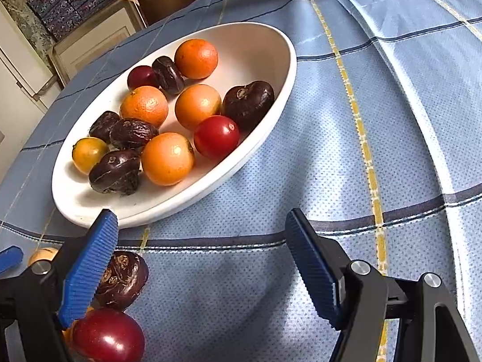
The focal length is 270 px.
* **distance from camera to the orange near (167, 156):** 17.8 cm
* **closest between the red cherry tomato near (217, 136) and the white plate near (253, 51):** the red cherry tomato
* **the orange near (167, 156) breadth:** 3.7 cm
